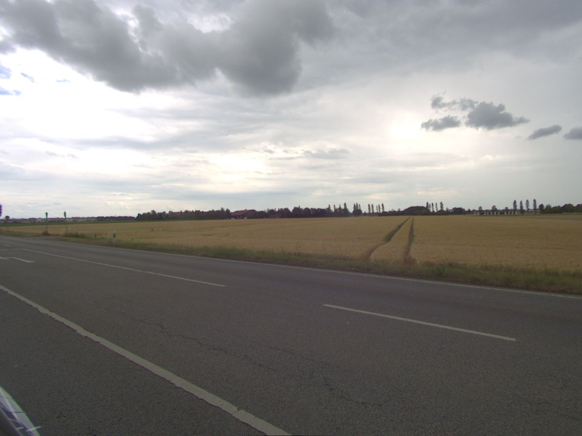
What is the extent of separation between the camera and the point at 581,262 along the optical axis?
38.7ft

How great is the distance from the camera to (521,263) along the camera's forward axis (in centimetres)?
1190

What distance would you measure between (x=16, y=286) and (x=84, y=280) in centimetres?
148

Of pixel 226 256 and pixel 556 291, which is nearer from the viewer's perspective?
pixel 556 291

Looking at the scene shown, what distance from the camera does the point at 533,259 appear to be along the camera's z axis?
1284cm

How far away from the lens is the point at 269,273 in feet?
35.9

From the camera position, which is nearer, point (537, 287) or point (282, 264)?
point (537, 287)

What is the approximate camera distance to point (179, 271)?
11.5 m

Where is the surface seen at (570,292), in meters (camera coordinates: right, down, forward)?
(5.82, 1.50, 7.54)

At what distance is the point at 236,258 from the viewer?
14990 millimetres

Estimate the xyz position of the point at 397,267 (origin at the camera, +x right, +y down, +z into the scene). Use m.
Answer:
(3.49, 1.56, 11.89)

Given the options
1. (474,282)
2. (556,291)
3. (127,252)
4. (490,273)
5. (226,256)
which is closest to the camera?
(556,291)

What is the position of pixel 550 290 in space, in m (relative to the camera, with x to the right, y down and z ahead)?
(5.59, 1.51, 7.82)

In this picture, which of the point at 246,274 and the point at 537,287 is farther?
the point at 246,274

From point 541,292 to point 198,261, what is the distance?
11581mm

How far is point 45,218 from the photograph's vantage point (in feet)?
146

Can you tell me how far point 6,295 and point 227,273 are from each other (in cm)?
539

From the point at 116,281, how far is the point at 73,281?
3.86 feet

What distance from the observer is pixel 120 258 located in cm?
1671

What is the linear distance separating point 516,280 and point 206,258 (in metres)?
11.8

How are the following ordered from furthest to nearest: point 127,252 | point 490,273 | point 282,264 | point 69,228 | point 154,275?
point 69,228 > point 127,252 > point 282,264 > point 154,275 > point 490,273

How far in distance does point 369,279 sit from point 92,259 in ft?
40.8

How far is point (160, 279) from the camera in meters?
9.91
